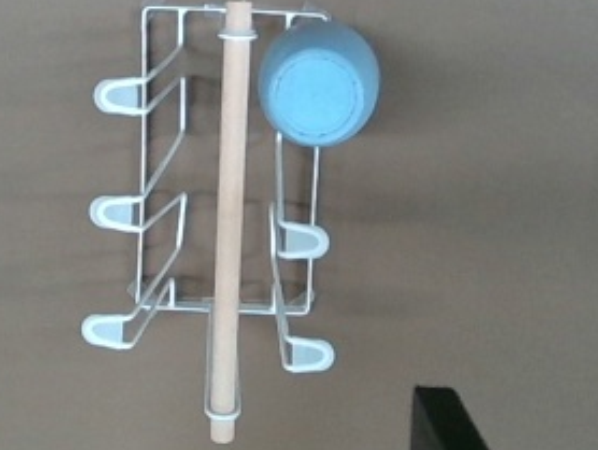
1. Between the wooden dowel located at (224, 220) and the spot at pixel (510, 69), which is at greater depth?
The spot at pixel (510, 69)
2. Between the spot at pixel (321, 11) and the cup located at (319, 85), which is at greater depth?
The spot at pixel (321, 11)
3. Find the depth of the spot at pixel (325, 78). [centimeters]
44.7 cm
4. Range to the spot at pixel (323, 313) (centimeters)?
66.4 cm
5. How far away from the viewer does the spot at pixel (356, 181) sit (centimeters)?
63.4 cm
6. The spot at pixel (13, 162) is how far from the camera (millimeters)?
609 mm
